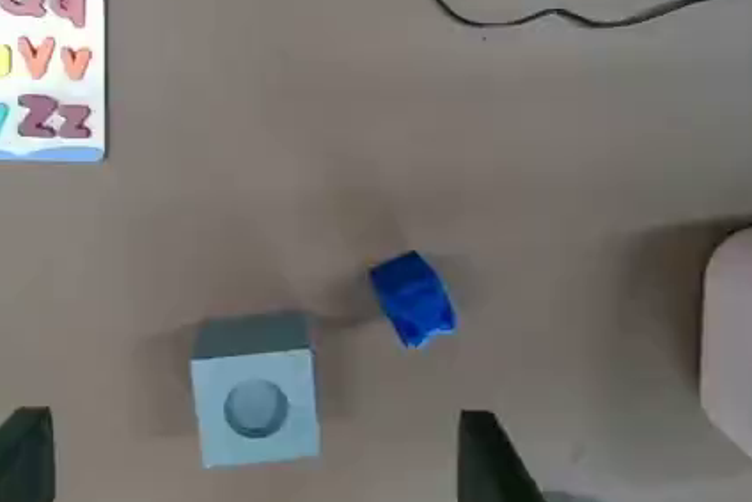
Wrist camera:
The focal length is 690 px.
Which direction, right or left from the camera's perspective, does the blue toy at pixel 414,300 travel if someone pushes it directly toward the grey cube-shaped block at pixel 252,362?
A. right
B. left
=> B
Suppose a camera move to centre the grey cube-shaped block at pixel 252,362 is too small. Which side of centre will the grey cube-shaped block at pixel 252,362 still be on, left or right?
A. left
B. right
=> A
